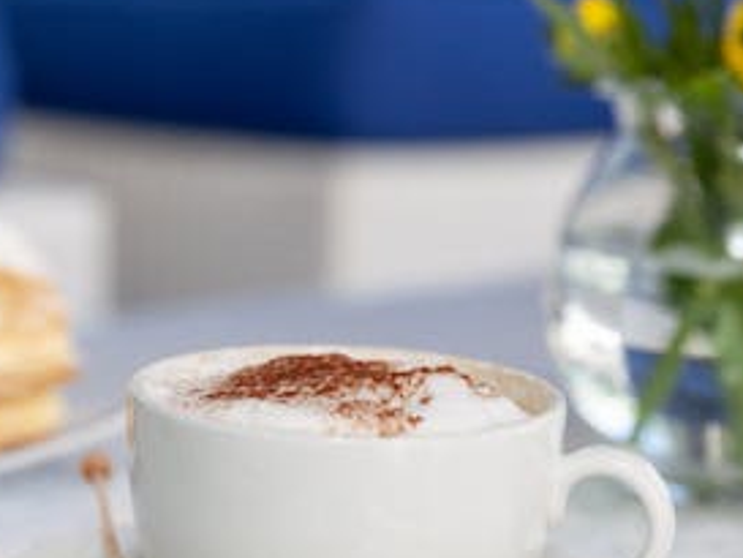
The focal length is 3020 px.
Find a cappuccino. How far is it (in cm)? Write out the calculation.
Pixel: (333, 393)
Endpoints: (142, 379), (526, 412)
Span in pixels = √((526 - 142)² + (412 - 379)²) = 385 px
Real span ≈ 8.6 cm
Distance from the camera = focal length · real span / span in pixels = 3020 · 8.6 / 385 = 67.5 cm
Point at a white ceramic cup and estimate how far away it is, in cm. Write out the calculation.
Pixel: (363, 537)
Endpoints: (140, 543), (673, 532)
Span in pixels = √((673 - 140)² + (543 - 532)²) = 533 px
Real span ≈ 11.7 cm
Distance from the camera = focal length · real span / span in pixels = 3020 · 11.7 / 533 = 66.3 cm
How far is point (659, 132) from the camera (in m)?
0.917
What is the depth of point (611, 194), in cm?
93.1
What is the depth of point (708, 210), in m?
0.909
